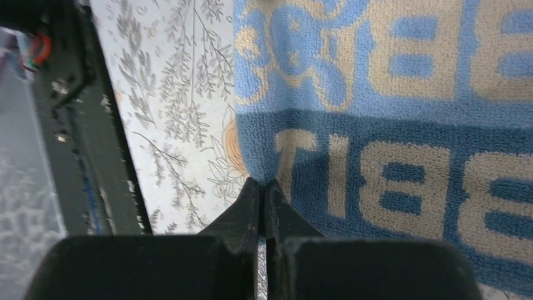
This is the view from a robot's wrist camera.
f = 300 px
Determine if the blue towel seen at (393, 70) is positioned left of the end effector. Yes or no? -> no
How far is the blue towel in front of your fingers, counting only the gripper's forward direction? (in m) Tell me briefly. -> 0.024 metres.
